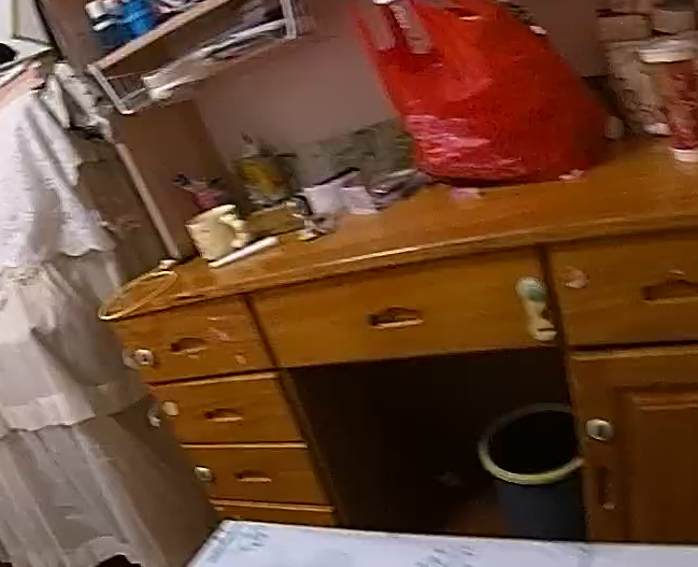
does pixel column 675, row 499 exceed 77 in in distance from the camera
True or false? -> False
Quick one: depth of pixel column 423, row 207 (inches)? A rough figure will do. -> I'd estimate 43 in.
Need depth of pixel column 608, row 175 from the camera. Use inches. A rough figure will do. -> The depth is 37 in.
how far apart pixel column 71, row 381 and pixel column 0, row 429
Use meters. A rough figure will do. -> That's roughly 0.33 m.
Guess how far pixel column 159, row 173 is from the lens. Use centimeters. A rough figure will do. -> Maybe 141 cm.
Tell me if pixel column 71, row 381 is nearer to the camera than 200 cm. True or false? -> True
